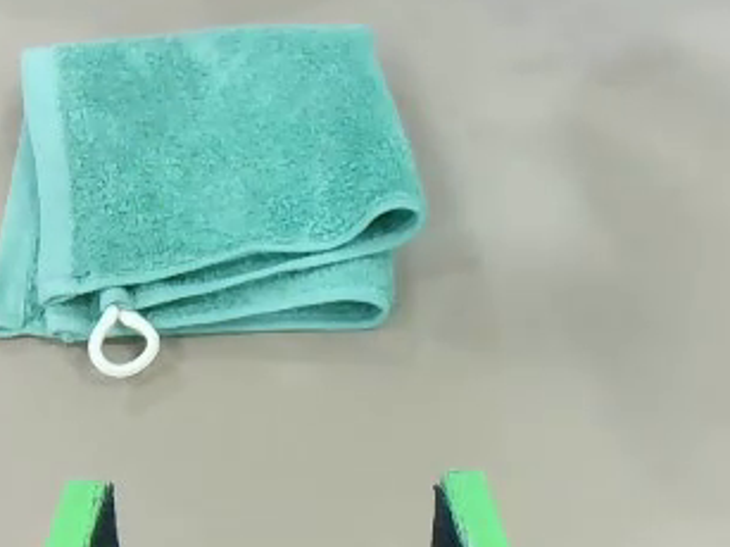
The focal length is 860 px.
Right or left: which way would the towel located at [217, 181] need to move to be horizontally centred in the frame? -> right
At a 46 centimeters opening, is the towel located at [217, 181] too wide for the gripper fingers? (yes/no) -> No
